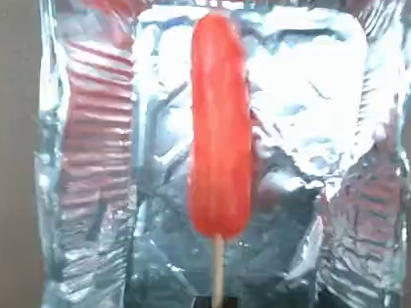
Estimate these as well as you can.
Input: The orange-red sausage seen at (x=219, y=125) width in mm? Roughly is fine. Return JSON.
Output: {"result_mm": 25}
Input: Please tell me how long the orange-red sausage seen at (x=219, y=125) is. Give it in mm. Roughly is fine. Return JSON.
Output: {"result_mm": 93}
